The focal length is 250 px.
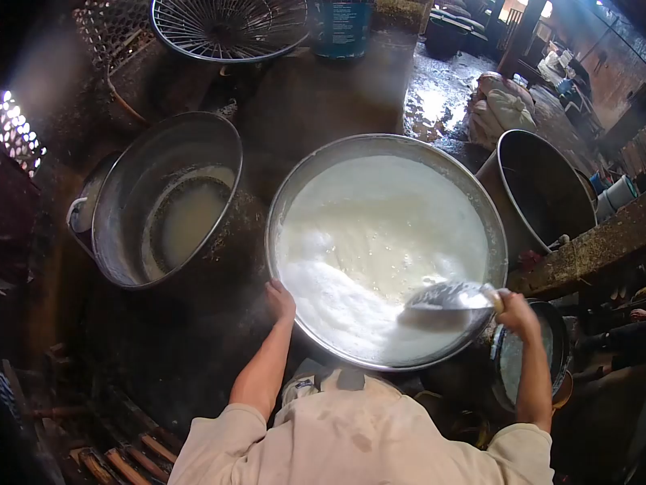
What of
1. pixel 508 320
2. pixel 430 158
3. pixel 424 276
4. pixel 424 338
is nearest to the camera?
pixel 508 320

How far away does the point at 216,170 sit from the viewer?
1161 millimetres

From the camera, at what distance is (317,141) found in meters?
1.323

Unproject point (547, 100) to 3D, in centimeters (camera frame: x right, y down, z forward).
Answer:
(340.6, -227.5, 216.7)

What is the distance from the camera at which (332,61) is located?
2.889ft

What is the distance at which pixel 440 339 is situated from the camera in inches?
25.33

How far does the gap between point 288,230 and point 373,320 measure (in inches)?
15.89

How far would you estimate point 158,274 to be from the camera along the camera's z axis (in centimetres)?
103.0

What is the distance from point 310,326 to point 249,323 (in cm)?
74.4

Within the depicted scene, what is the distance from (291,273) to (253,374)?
385 mm

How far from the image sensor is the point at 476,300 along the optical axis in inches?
18.63

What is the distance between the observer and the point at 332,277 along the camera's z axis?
2.467 feet

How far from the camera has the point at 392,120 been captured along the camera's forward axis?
1370 millimetres

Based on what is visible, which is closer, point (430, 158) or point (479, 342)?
point (479, 342)

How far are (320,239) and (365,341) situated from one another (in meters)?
0.355

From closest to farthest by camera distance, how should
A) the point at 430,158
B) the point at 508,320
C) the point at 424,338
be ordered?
the point at 508,320 → the point at 424,338 → the point at 430,158

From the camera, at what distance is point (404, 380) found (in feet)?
3.966

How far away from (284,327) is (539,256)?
0.940 metres

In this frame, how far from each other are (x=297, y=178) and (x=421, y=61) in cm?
272.5

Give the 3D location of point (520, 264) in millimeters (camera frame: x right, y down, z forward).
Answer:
(850, 97, 826)

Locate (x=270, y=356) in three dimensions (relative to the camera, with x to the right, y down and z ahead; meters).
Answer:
(-0.107, 0.222, 0.448)

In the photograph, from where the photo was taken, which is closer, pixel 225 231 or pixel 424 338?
pixel 424 338

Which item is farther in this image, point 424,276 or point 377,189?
point 377,189
